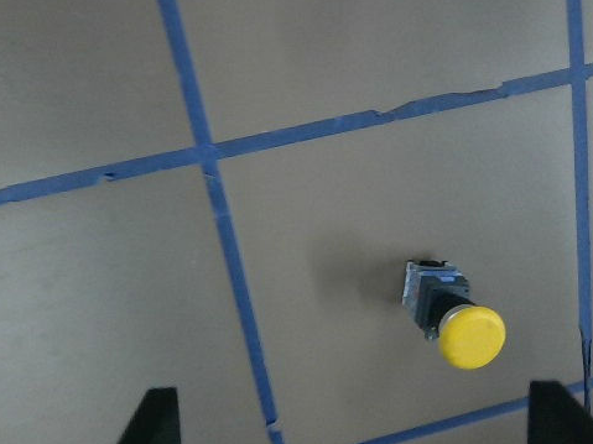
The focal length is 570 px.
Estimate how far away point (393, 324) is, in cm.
39.6
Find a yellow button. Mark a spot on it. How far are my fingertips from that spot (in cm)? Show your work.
Where the fingertips would meet: at (350, 401), depth ≈ 16.0 cm
Yellow button: at (473, 333), depth ≈ 31.7 cm
Ahead = object depth - fingertip depth = 31.7 - 16.0 = 15.7 cm
Right of the fingertips ≈ 7.9 cm
Down from the fingertips ≈ 2.1 cm
Distance = sqrt(ahead^2 + right^2 + down^2) = sqrt(15.7^2 + 7.9^2 + 2.1^2) = 17.7 cm
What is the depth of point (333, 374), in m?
0.400
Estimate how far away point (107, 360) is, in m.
0.367
